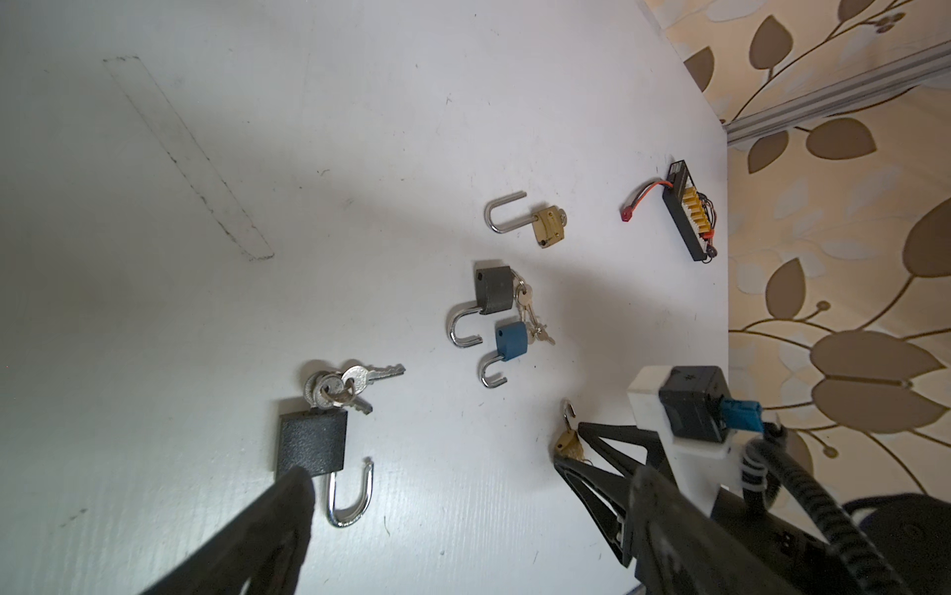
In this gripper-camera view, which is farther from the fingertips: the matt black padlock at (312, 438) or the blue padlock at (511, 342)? The blue padlock
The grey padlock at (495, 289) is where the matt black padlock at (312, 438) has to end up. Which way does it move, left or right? Right
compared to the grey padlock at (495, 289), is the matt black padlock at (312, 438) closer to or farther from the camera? Closer
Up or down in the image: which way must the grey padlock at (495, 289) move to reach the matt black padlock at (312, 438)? Down
